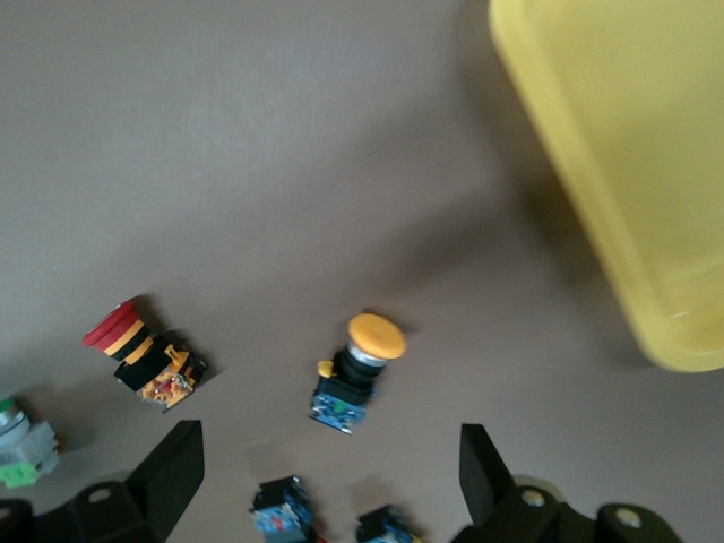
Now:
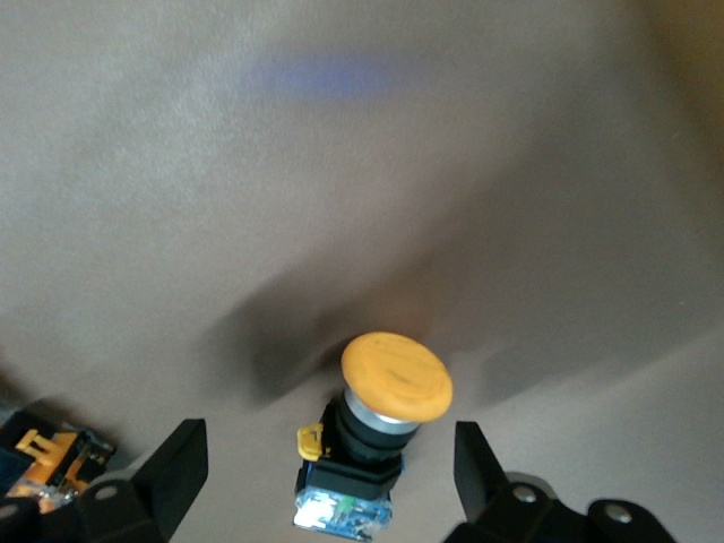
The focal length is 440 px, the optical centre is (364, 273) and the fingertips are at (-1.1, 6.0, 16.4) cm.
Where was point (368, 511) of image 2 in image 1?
[351, 413]
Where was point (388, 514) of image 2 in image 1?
[363, 415]
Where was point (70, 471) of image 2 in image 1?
[186, 371]
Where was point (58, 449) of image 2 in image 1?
[181, 358]
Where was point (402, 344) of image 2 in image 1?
[380, 321]
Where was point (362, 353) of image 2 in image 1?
[360, 322]
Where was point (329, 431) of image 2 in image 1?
[336, 364]
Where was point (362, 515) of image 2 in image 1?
[348, 415]
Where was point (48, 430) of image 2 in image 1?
[176, 347]
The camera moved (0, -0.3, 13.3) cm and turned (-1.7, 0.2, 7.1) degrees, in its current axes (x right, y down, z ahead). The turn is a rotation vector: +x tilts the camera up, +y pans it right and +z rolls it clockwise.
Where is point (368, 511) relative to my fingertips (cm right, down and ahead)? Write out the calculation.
In image 1: (351, 413)
Lens distortion: small
Without the rotation = (351, 413) rotated by (1.7, -0.2, -7.1) degrees = (366, 399)
Disparity in y = 399 - 511 = -112 px
Pixels from centre = 399 - 273 = 126 px
Depth = (focal length * move down - pixels from centre * move ahead) / disparity = (440 * (-0.3) - 126 * 13.3) / (-112) = (-132 - 1675.8) / (-112) = -1807.8 / (-112) = 16.1 cm
Right of the camera = (x - centre x) * depth / focal length = (368 - 364) * 16.1 / 440 = 0.1 cm
Down from the camera = (y - centre y) * depth / focal length = (511 - 273) * 16.1 / 440 = 8.7 cm
Offset = (right, down, depth) - fingertips = (0.1, 8.7, 16.1) - (-1.1, 6.0, 16.4) = (1.2, 2.7, -0.3) cm
Would closing now pinch that exact spot? no
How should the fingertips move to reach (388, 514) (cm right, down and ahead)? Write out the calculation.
In image 1: (363, 415)
Lens distortion: small
Without the rotation = (363, 415) rotated by (1.7, -0.2, -7.1) degrees = (378, 400)
Disparity in y = 400 - 514 = -114 px
Pixels from centre = 400 - 273 = 127 px
Depth = (focal length * move down - pixels from centre * move ahead) / disparity = (440 * (-0.3) - 127 * 13.3) / (-114) = (-132 - 1689.1) / (-114) = -1821.1 / (-114) = 16.0 cm
Right of the camera = (x - centre x) * depth / focal length = (388 - 364) * 16.0 / 440 = 0.9 cm
Down from the camera = (y - centre y) * depth / focal length = (514 - 273) * 16.0 / 440 = 8.8 cm
Offset = (right, down, depth) - fingertips = (0.9, 8.8, 16.0) - (-1.1, 6.0, 16.4) = (2.0, 2.8, -0.4) cm
Would closing now pinch that exact spot? no
